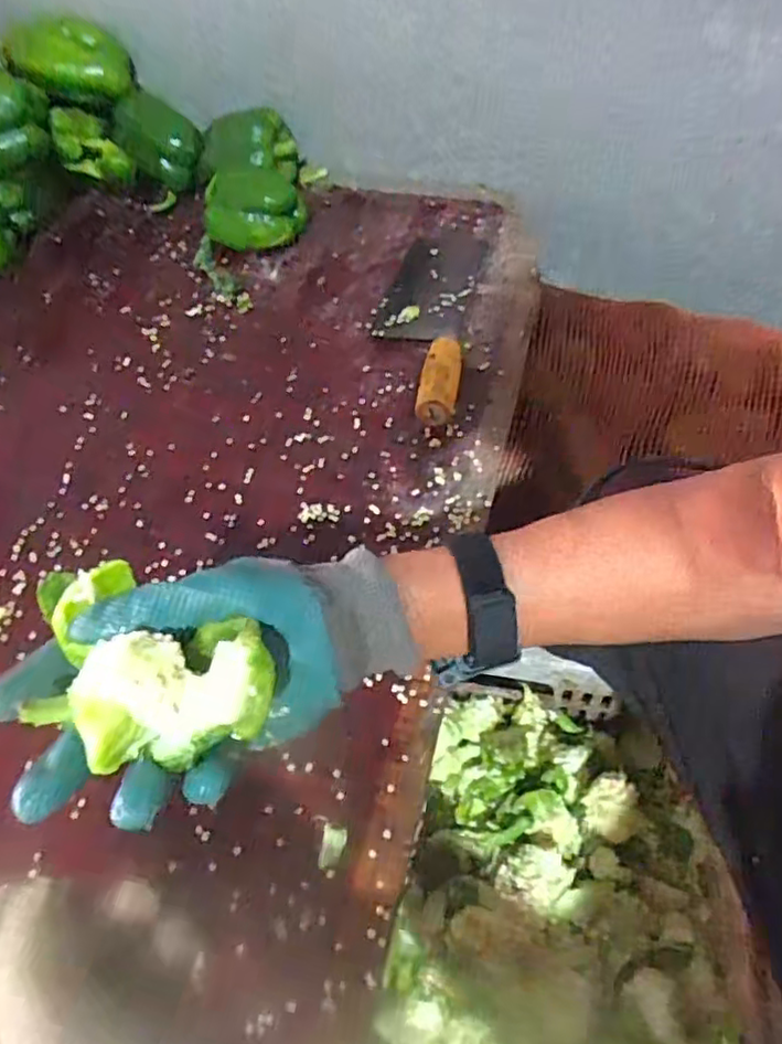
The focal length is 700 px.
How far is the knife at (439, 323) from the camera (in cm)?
64.8
